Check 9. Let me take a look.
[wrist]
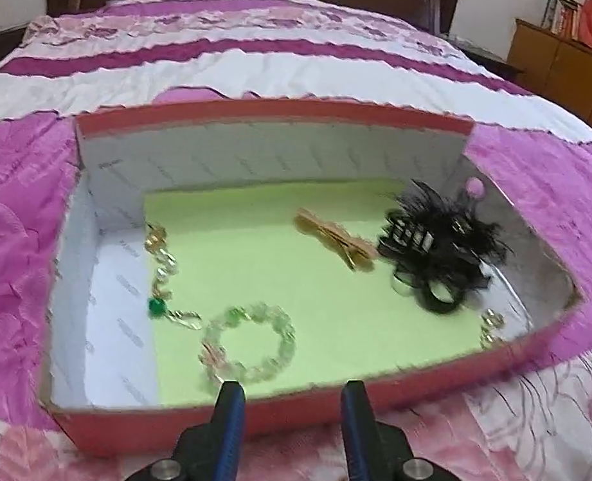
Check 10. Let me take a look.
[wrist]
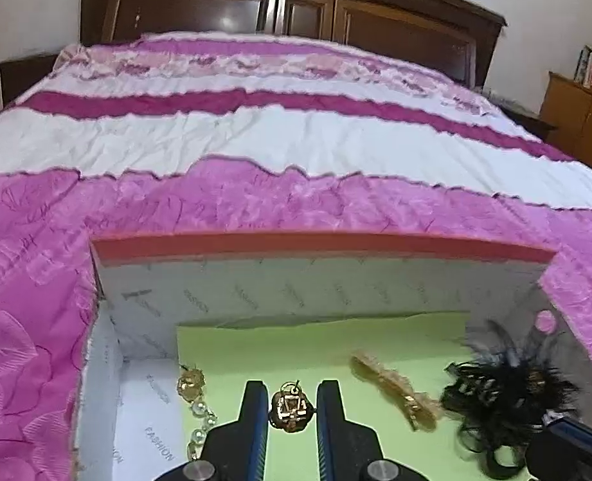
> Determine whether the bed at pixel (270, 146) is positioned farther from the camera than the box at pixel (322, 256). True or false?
True.
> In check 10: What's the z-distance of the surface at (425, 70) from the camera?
1532mm.
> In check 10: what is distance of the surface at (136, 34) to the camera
1456mm.
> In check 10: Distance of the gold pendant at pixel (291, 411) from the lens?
112mm.
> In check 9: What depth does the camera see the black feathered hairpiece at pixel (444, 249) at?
226mm.
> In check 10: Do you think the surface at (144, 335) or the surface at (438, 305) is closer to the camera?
The surface at (144, 335).
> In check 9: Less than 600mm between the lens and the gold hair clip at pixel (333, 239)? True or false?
True.
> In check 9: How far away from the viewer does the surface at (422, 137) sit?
269mm.
